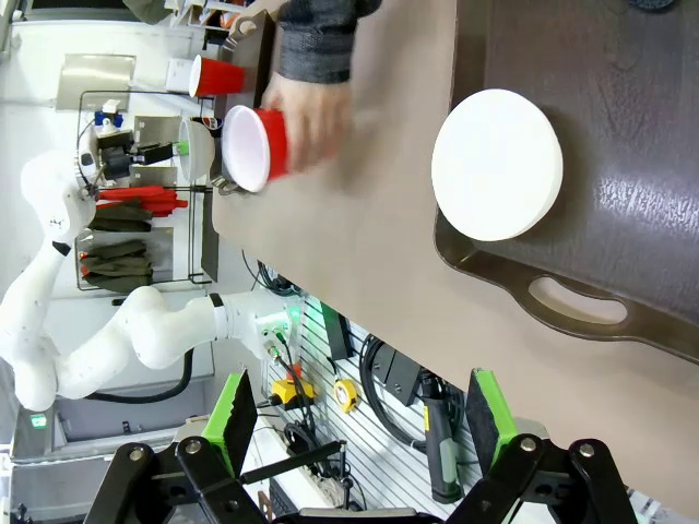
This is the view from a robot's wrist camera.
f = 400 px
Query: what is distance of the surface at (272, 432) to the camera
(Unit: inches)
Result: 41 inches
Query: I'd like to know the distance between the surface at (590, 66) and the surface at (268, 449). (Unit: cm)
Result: 114 centimeters
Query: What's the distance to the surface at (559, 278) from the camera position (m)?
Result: 0.29 meters
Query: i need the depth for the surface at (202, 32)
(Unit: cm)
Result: 330 centimeters
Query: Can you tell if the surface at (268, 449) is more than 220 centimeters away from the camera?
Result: No
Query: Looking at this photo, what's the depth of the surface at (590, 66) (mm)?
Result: 239 millimeters
